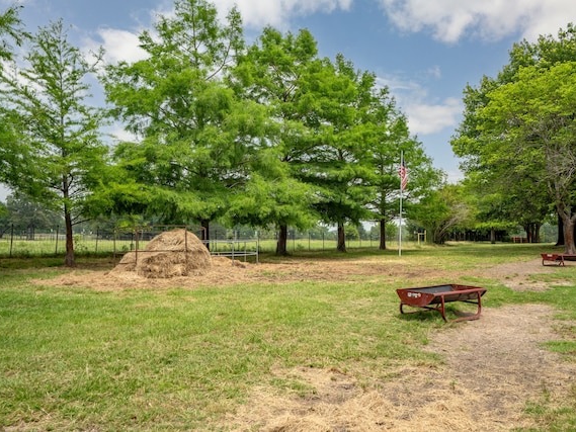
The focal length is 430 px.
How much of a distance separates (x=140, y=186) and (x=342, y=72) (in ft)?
58.8

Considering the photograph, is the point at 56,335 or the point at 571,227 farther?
the point at 571,227

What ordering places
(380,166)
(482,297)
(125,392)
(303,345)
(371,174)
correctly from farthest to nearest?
(380,166), (371,174), (482,297), (303,345), (125,392)

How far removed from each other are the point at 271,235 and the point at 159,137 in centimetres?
2058

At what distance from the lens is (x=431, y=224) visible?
4498 centimetres

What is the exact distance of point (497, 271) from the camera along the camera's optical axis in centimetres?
1519

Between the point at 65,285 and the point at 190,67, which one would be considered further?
the point at 190,67

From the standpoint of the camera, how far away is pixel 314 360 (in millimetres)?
5073

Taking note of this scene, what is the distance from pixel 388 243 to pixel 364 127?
23.5 metres

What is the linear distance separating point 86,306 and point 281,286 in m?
4.84

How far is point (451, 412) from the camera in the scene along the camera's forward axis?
3.65 metres

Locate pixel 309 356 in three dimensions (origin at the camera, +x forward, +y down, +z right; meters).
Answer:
(5.23, 1.72, 0.26)

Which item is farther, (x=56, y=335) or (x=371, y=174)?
(x=371, y=174)

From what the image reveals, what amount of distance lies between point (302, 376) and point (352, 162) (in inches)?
908

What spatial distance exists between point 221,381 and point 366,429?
164 cm

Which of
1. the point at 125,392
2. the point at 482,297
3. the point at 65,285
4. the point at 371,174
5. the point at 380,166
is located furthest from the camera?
the point at 380,166

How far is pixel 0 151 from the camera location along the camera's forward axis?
41.7ft

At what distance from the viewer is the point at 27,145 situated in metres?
14.1

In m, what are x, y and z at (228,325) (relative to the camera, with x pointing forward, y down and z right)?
(6.86, 1.75, -0.95)

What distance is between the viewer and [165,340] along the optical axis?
593 cm

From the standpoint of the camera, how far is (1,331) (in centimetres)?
648

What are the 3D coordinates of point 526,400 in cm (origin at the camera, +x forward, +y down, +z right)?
(395, 172, 223)

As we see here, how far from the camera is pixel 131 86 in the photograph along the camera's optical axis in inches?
802
